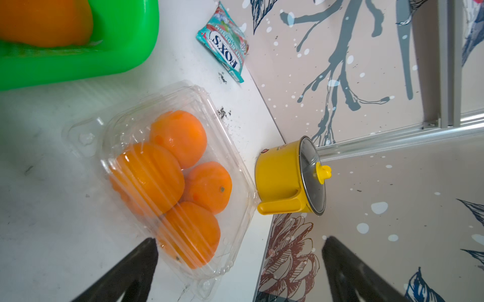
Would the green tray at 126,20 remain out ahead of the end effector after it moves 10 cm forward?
Yes
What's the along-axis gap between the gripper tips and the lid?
26 cm
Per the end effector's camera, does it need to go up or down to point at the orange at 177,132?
Up
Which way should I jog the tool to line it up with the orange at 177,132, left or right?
Left
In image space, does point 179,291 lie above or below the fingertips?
Below
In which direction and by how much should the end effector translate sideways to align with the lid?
Right by 16 cm
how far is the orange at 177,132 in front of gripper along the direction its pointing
13 cm
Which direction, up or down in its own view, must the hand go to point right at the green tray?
Up
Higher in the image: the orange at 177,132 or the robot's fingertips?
The orange at 177,132
